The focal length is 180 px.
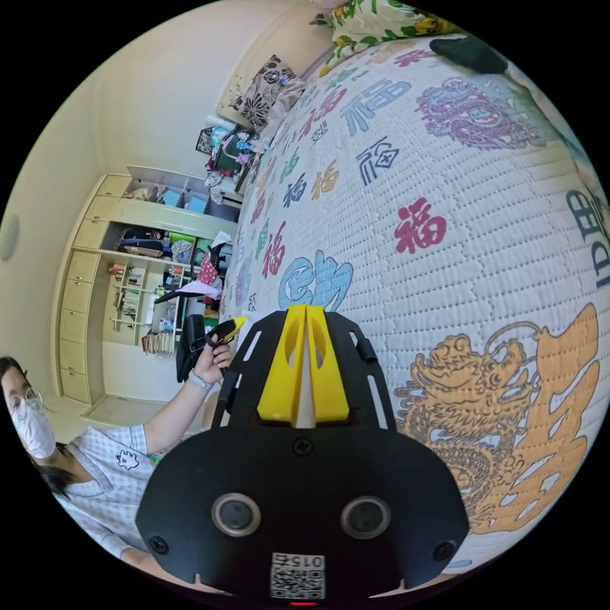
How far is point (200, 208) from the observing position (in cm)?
208.5

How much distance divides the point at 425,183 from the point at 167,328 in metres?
2.676

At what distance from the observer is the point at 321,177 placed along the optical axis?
0.733 ft

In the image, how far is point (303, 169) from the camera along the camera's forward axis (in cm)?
28.2

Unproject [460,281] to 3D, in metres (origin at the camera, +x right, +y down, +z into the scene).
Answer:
(0.092, -0.016, 0.081)

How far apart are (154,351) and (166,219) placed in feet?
5.505

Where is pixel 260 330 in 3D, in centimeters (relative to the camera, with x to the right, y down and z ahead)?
(-2.5, 1.1, 9.5)

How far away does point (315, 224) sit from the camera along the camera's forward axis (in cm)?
22.0

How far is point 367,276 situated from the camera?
5.76 inches

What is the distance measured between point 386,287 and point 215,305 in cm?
266.9

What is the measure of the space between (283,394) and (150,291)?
117.22 inches

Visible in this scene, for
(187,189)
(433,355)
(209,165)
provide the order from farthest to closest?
(187,189) → (209,165) → (433,355)

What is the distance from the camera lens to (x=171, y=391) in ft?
6.559

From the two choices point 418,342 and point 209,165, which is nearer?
point 418,342

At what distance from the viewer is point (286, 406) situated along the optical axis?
61 mm

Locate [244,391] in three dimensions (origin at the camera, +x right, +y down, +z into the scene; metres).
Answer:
(-0.025, 0.033, 0.065)

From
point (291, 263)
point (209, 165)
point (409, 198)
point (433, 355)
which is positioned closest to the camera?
point (433, 355)

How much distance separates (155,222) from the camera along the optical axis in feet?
5.379

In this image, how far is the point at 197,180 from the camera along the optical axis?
69.39 inches

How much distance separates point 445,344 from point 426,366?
1.8 centimetres

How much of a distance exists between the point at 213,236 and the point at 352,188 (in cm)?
250.8

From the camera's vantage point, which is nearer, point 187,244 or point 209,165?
point 209,165

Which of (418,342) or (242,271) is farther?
(242,271)
